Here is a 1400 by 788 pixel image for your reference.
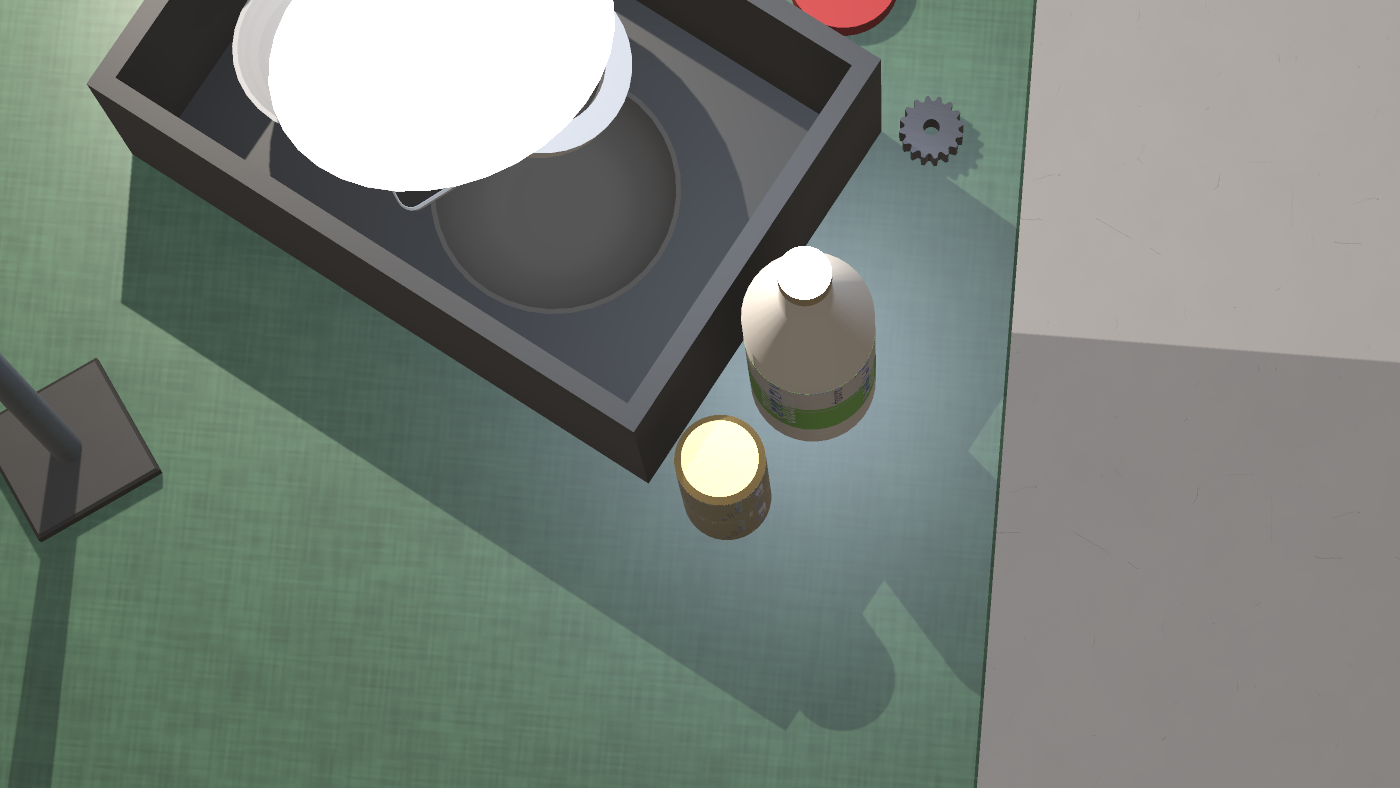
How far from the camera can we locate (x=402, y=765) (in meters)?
2.838

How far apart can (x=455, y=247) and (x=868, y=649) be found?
0.347m

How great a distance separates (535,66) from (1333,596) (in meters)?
1.199

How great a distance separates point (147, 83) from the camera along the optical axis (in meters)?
2.814

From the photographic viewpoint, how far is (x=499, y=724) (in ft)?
9.318

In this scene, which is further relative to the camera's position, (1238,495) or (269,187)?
(1238,495)

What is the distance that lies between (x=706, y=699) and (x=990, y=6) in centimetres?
46.2

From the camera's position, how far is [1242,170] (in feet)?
12.517

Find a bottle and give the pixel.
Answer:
(810, 344)

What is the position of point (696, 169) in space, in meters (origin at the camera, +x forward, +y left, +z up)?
(2.897, 0.002, 0.137)

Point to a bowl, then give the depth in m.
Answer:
(568, 218), 2.891 m

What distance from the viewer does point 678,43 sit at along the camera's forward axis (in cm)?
291.3

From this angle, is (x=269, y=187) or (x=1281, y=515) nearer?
(x=269, y=187)

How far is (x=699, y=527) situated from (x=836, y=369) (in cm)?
20.2

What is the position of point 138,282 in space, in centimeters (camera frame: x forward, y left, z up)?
(290.1, 34.3, 6.8)

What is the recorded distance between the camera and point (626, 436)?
8.962 feet

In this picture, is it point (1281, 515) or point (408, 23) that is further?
point (1281, 515)

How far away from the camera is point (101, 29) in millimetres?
2932

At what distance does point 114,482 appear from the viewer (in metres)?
2.862
